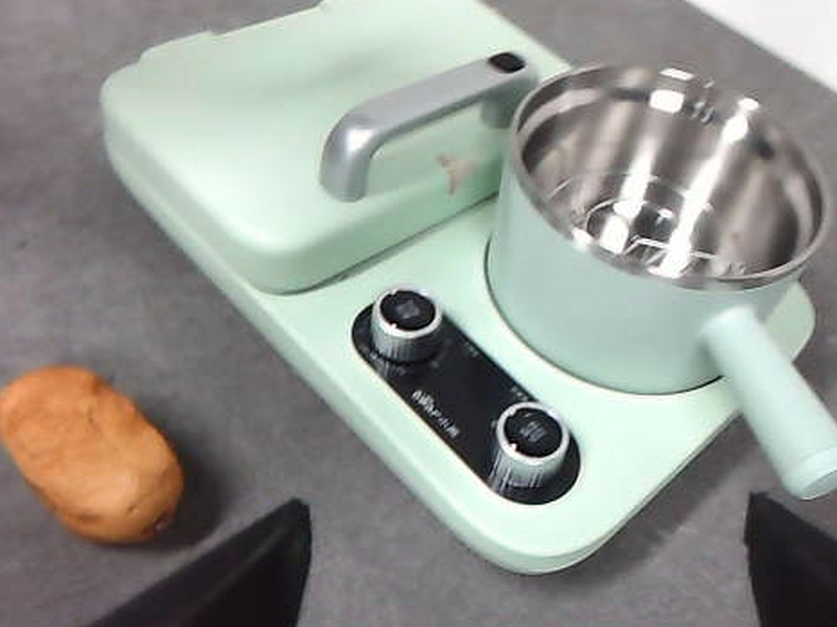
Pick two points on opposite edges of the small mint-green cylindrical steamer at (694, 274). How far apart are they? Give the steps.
Physical size ≈ 15.2 cm
Opposite edges: (631, 391), (776, 124)
Size in the image = √((776 - 631)² + (391 - 124)²) = 304 px
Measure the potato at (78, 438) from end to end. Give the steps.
Physical size ≈ 9.1 cm
Opposite edges: (25, 375), (156, 532)
Size in the image = √((156 - 25)² + (532 - 375)²) = 204 px
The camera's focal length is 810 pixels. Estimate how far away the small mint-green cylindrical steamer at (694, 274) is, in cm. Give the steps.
Distance from the camera = focal length · physical size / size in the image = 810 · 15.2 / 304 = 40.5 cm
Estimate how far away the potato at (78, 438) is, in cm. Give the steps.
Distance from the camera = focal length · physical size / size in the image = 810 · 9.1 / 204 = 36.1 cm
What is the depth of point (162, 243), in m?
0.471
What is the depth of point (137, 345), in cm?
42.6
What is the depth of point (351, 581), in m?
0.371
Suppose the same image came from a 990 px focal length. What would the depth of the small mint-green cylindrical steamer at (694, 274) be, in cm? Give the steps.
Distance from the camera = focal length · physical size / size in the image = 990 · 15.2 / 304 = 49.5 cm
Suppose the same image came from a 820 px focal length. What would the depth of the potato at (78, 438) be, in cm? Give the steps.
Distance from the camera = focal length · physical size / size in the image = 820 · 9.1 / 204 = 36.6 cm
